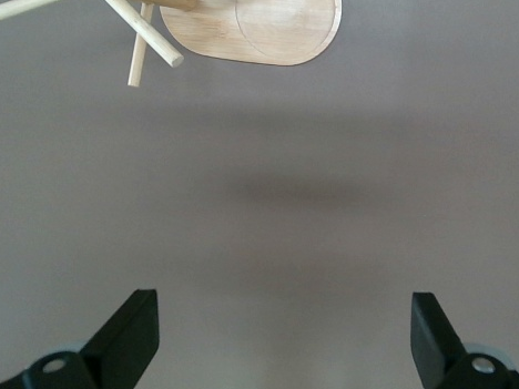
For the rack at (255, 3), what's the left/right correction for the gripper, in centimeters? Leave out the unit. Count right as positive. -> -6.0
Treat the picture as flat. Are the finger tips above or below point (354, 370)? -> above
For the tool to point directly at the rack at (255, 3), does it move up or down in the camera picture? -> up
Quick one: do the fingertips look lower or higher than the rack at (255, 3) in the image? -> lower
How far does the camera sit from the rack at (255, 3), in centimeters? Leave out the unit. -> 51.0
